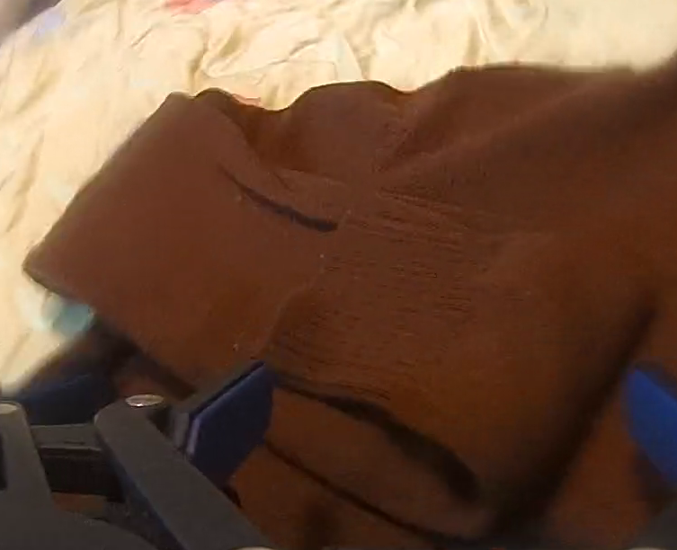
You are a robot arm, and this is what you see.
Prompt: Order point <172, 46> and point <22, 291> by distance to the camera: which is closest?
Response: point <22, 291>

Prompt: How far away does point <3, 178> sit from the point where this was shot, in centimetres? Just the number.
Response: 39.0

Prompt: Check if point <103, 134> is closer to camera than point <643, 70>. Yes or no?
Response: No.

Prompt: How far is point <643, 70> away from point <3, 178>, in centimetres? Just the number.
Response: 37.5

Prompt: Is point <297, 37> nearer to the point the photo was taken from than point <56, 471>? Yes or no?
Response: No.

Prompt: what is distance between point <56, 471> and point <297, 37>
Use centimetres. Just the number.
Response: 34.2

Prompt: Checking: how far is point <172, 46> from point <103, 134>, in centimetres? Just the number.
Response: 9.2

